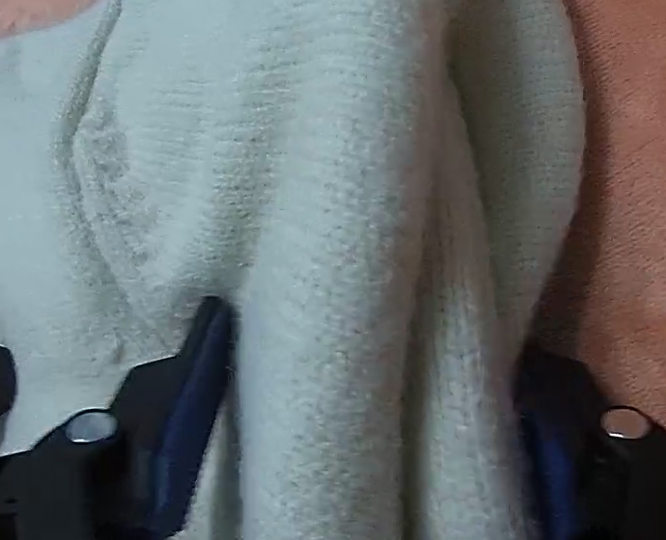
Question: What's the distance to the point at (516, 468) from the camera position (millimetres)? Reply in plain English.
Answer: The point at (516, 468) is at a depth of 90 mm.

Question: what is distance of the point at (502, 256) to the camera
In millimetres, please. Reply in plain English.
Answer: The range from the camera to the point at (502, 256) is 112 mm.

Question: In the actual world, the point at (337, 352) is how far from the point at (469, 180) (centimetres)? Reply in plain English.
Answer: The straight-line distance between the point at (337, 352) and the point at (469, 180) is 4.1 cm.

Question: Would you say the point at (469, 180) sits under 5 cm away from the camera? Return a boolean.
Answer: False

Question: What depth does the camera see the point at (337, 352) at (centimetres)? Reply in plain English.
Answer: Measured from the camera, the point at (337, 352) is 9.3 cm away.

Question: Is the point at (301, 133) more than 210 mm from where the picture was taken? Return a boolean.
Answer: False

